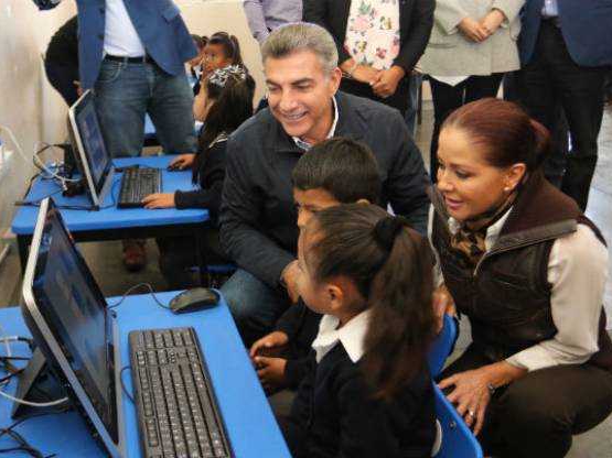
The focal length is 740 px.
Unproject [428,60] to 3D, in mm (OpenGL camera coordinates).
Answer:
(600, 830, -3630)

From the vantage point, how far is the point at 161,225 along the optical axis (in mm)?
2511

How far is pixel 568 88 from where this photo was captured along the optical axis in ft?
11.2

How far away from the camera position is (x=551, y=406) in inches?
67.9

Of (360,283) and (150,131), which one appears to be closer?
(360,283)

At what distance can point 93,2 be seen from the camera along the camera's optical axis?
326 centimetres

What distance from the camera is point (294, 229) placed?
2.28 meters

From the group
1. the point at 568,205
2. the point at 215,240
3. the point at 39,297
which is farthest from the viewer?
the point at 215,240

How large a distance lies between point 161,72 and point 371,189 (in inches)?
72.1

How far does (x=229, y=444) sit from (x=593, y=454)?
4.76 ft

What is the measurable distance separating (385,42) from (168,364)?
2226 millimetres

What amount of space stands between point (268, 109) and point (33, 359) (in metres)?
1.14

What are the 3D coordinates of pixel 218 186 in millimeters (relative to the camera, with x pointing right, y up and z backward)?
(-305, 149, -2587)

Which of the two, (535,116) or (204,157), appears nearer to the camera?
(204,157)

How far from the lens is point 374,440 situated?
4.23ft

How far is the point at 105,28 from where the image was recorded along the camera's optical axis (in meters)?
3.30

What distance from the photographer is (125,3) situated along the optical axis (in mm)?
3309

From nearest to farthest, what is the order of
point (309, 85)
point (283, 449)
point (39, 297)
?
1. point (39, 297)
2. point (283, 449)
3. point (309, 85)

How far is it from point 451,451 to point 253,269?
0.99 m

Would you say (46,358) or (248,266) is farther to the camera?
(248,266)

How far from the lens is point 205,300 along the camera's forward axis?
1787 millimetres

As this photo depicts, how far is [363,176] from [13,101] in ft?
7.72

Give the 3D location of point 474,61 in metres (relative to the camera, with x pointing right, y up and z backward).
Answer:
(0.81, 0.80, -3.54)
